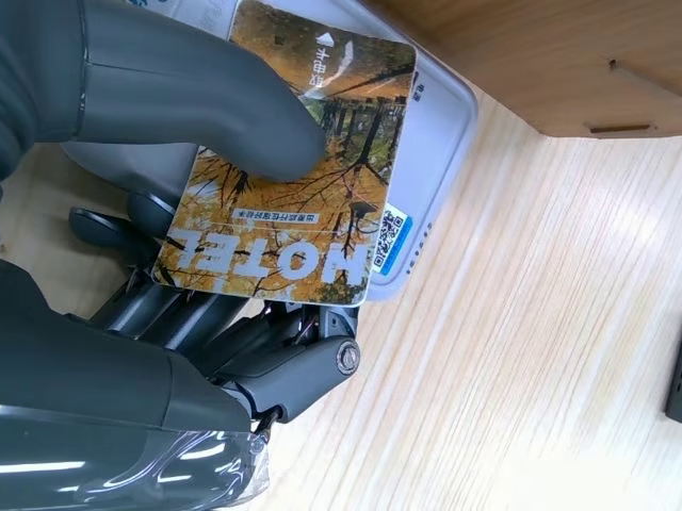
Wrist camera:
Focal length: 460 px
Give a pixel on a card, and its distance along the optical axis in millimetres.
(303, 196), 129 millimetres
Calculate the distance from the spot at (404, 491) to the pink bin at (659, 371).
not in this picture
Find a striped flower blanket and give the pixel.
not visible
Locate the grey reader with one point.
(444, 116)
